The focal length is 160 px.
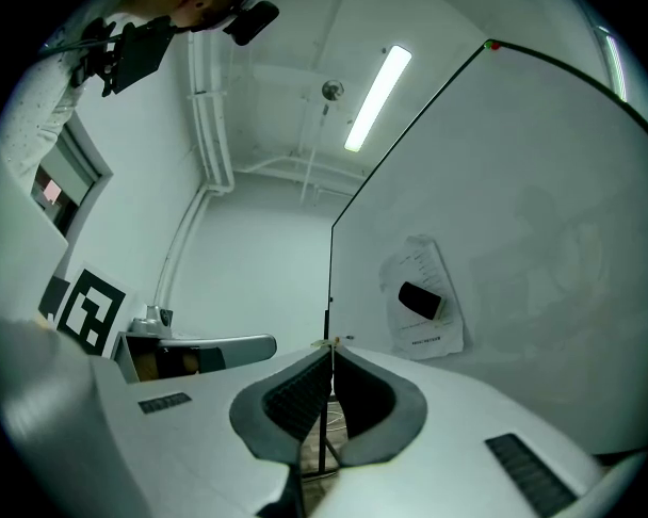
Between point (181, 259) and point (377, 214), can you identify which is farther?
point (181, 259)

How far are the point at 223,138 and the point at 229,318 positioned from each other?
2129 millimetres

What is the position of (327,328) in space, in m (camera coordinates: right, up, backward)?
(0.020, -0.407, -0.895)

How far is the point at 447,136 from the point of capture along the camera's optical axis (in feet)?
1.017

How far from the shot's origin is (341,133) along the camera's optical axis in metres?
2.005

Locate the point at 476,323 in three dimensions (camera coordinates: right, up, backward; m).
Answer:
(0.271, -0.113, -0.207)

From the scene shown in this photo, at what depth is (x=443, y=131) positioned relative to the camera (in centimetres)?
31.8

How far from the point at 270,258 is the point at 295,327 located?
3.204 ft

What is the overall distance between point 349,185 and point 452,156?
8.009ft

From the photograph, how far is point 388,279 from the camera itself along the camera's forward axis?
1.546 feet

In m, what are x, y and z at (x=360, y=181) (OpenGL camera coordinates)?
(0.620, 1.330, -2.597)

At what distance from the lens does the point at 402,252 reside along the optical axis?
1.429 feet

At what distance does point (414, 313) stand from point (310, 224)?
2306 mm

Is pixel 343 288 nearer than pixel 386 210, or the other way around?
pixel 386 210

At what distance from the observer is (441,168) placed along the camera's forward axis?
330 millimetres

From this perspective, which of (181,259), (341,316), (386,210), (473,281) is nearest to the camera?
(473,281)

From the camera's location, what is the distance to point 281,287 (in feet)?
6.773

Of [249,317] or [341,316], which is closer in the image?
[341,316]

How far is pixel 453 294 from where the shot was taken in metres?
0.267

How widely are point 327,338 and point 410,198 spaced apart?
0.809 metres

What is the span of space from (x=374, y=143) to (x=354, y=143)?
0.844 meters

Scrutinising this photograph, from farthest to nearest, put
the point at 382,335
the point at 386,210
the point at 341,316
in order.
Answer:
the point at 341,316
the point at 386,210
the point at 382,335

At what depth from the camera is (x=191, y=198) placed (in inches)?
71.84
